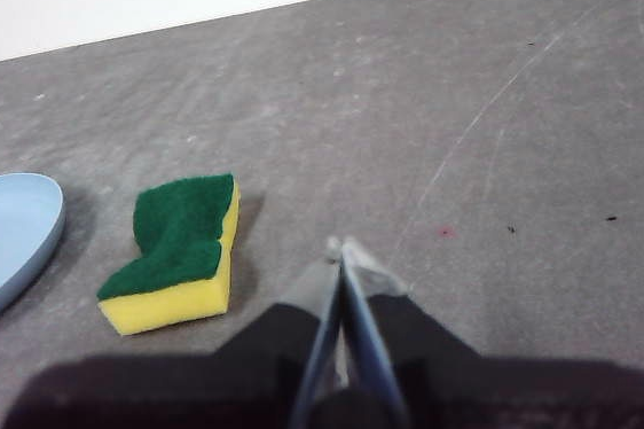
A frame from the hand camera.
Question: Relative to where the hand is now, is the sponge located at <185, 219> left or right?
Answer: Left

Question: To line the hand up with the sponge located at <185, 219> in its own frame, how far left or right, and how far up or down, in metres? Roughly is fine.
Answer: 0.10 m left, 0.08 m down

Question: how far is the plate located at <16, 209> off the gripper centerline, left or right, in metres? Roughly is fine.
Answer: 0.26 m left

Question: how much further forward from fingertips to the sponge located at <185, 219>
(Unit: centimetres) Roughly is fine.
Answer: 17 cm

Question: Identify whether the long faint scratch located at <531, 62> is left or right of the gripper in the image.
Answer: Right

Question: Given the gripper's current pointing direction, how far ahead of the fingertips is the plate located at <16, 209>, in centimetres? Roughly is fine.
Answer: 26 cm

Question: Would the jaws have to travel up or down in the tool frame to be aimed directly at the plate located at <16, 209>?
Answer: Down

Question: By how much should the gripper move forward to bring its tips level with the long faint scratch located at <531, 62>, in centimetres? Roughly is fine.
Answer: 34 cm

